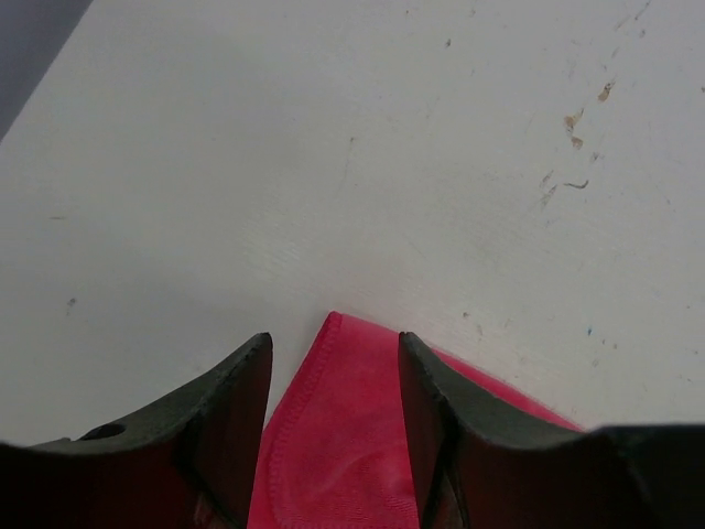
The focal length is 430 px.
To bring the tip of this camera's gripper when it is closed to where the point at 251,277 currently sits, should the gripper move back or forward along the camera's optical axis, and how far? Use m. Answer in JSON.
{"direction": "forward", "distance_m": 0.096}

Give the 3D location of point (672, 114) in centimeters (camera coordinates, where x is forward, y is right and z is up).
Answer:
(27.7, 20.4, 10.1)

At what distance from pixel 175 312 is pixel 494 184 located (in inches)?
7.92

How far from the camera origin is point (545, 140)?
10.55 inches

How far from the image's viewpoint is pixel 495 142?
0.27m

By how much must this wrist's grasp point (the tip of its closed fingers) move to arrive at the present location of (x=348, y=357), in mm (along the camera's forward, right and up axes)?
(92, 2, -26)

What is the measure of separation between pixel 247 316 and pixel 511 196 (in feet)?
0.57

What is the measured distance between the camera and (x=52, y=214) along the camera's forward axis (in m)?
0.24

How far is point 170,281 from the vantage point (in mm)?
240

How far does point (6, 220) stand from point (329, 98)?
7.73 inches

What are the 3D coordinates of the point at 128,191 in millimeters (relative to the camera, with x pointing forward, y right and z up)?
(244, -133, 44)

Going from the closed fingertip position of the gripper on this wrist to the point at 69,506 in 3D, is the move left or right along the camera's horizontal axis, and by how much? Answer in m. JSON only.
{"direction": "left", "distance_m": 0.023}

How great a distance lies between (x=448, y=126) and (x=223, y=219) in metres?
0.15

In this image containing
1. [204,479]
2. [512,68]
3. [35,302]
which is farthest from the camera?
[512,68]

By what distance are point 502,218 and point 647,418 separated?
0.481 feet

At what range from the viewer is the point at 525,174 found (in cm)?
26.4

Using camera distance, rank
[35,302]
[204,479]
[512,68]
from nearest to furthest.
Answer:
1. [204,479]
2. [35,302]
3. [512,68]

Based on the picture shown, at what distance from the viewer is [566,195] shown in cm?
26.5

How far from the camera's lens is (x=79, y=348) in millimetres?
233

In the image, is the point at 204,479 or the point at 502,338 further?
the point at 502,338

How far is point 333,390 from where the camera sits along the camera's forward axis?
23.7cm

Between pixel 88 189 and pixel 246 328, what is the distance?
12.1cm

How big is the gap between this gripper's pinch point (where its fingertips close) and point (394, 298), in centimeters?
10.5

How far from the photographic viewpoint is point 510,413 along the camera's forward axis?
0.265ft

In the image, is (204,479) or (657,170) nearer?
(204,479)

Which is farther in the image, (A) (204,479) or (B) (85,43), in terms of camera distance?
(B) (85,43)

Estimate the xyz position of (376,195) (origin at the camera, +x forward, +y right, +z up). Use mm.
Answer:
(255, 10, 43)
